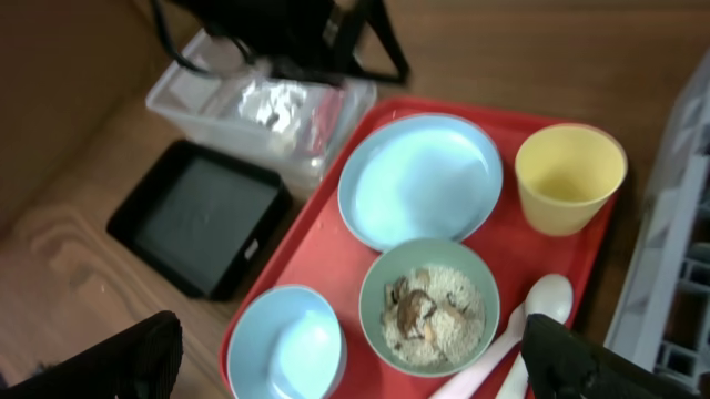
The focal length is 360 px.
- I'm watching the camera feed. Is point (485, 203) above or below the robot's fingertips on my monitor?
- In the 2D image, point (485, 203) is above the robot's fingertips.
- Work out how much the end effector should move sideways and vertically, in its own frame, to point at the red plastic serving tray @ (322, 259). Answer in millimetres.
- Move 36 mm left and 168 mm down.
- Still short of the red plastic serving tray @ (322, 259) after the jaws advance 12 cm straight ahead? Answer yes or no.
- yes
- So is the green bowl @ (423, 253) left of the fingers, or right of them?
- Should be right.
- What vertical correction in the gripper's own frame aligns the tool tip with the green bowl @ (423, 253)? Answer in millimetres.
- Go 123 mm down.
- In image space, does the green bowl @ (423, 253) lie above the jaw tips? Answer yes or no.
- Yes.
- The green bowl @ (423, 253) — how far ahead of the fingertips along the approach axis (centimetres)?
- Roughly 22.6 cm.
